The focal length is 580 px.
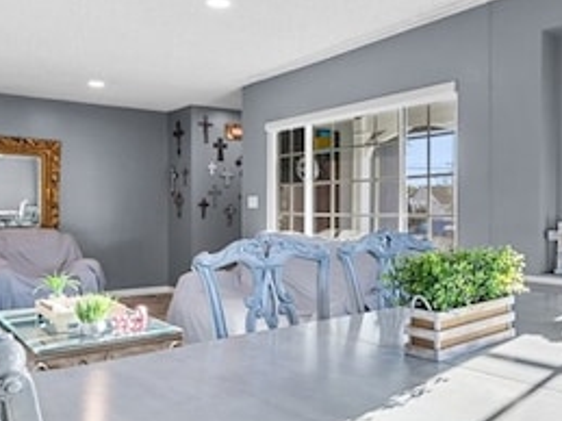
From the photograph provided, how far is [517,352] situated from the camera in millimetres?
1599

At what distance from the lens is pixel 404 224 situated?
14.7 ft

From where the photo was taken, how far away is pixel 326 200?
5335mm

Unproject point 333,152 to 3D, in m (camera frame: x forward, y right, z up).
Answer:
(5.22, 0.50, 0.52)

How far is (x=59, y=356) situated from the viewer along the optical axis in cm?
324

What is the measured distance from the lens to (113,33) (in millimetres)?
4603

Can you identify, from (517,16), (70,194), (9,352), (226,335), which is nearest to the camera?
(9,352)

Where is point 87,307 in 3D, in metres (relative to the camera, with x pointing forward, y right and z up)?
(3.54, -1.09, -0.56)

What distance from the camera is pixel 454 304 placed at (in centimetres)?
163

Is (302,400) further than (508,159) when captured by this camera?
No

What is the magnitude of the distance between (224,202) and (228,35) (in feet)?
11.8

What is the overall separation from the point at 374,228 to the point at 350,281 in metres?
2.35

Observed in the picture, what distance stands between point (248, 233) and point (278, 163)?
0.92 m

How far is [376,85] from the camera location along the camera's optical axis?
4.61 metres

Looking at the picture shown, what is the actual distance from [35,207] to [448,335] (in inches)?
267

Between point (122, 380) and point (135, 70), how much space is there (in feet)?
15.8

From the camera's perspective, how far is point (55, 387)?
1.42 meters

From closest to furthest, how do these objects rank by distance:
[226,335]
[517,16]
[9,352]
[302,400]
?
[9,352], [302,400], [226,335], [517,16]

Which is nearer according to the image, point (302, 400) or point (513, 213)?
point (302, 400)

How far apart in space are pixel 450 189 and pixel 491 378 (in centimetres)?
287

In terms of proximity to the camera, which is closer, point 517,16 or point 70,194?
point 517,16

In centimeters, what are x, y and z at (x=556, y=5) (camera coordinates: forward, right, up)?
(324, 163, 121)

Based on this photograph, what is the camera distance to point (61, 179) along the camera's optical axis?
7.60m
